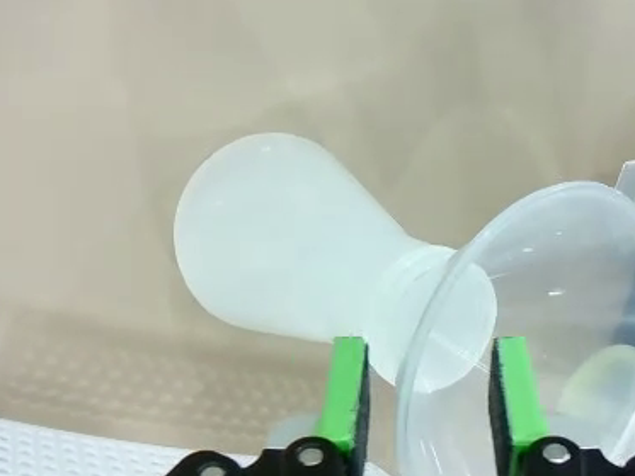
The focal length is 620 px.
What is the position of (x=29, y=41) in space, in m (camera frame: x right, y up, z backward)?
(-0.142, 0.092, -0.267)

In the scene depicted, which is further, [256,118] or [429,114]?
[429,114]

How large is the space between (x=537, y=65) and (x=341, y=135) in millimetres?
156

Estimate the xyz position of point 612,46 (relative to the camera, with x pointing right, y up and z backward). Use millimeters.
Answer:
(222, 148, -417)

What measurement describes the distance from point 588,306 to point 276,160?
0.639 feet

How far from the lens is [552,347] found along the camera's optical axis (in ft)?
0.602

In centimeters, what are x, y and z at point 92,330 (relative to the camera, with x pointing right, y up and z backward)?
(-11.8, -4.8, -30.7)

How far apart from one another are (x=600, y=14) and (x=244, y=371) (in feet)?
1.169

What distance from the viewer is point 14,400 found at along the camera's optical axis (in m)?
0.294

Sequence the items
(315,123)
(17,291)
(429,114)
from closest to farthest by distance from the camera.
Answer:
(17,291) → (315,123) → (429,114)

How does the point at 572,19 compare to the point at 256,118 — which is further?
the point at 572,19

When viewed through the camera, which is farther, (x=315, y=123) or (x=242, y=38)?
(x=315, y=123)

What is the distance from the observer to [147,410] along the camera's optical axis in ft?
1.070

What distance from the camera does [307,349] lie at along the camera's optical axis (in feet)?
1.185

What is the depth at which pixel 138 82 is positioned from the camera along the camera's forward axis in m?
0.293

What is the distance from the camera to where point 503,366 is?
130 millimetres

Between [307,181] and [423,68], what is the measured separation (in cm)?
10.1

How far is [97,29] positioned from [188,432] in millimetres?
222

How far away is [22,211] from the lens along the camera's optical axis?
0.281m

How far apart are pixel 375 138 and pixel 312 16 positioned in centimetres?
7.9

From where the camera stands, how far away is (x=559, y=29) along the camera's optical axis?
1.290 ft

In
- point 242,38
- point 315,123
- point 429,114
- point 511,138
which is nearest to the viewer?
point 242,38

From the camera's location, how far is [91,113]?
11.28 inches
